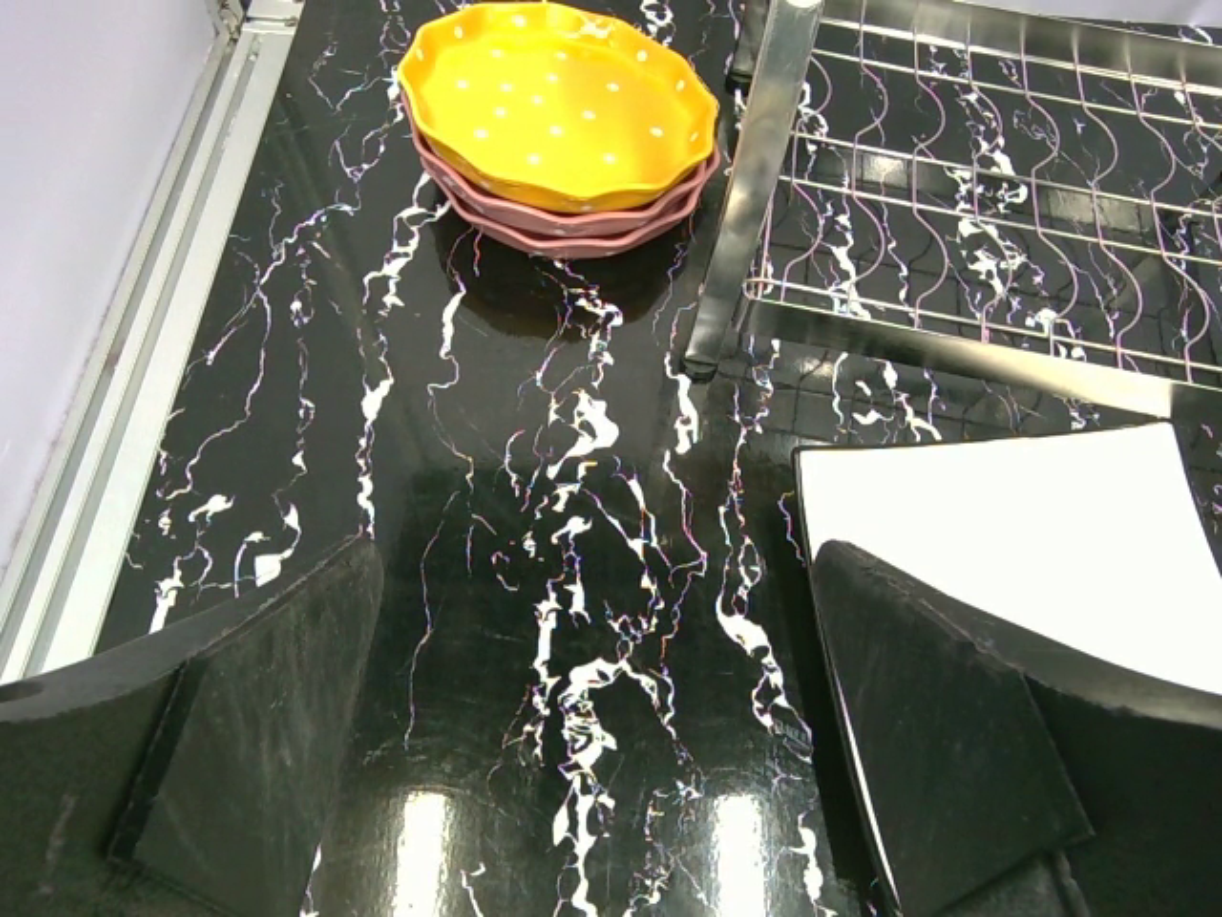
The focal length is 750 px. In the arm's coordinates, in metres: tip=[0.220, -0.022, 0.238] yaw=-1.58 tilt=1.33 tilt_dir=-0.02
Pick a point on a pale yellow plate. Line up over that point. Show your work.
Pale yellow plate: at (558, 106)
Going straight down, the gripper lands at: (581, 722)
Error right in the picture ≈ -0.026 m
Error up in the picture ≈ 0.364 m
Picture right, in the arm's axes = (cos(yaw), sin(yaw)) = (cos(-1.58), sin(-1.58)) = (-0.009, -1.000)
Picture up, in the arm's axes = (-sin(yaw), cos(yaw)) = (1.000, -0.009)
Move = error right × picture right + error up × picture up = -0.026 × (-0.009, -1.000) + 0.364 × (1.000, -0.009) = (0.364, 0.023) m
Target = tip + move = (0.220, -0.022) + (0.364, 0.023) = (0.584, 0.001) m
Length of the move = √(0.364² + 0.023²) = 0.365 m
Already lined up (within 0.02 m)? 0.365 ≥ 0.02, so no
